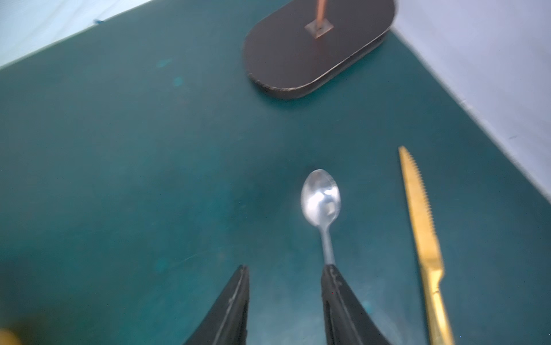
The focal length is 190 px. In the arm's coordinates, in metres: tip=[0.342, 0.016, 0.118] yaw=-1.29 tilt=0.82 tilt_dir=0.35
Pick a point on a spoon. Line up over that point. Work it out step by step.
Spoon: pixel (320, 194)
Going straight down, the gripper lands at: (284, 263)
Gap right in the image ~ 0.042 m
Gap up in the image ~ 0.068 m
Image right, in the arm's axes = (cos(yaw), sin(yaw)) = (cos(-1.29), sin(-1.29)) = (0.277, -0.961)
Image up, in the arm's axes = (-sin(yaw), cos(yaw)) = (0.961, 0.277)
Move = gap right * image right + gap up * image up = 0.042 * (0.277, -0.961) + 0.068 * (0.961, 0.277) = (0.077, -0.022) m
Target = tip + move = (0.342, 0.016) + (0.077, -0.022) = (0.419, -0.006) m
Distance to move = sqrt(0.077**2 + (-0.022)**2) = 0.080 m
Lined up before the move (within 0.02 m)? 0.080 >= 0.02, so no
